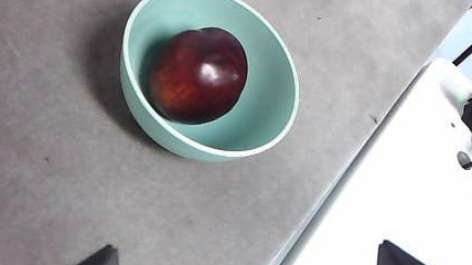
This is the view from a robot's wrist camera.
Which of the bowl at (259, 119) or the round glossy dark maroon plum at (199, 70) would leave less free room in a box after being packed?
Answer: the bowl
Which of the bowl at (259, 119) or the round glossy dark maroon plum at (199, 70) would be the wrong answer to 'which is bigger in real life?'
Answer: the round glossy dark maroon plum
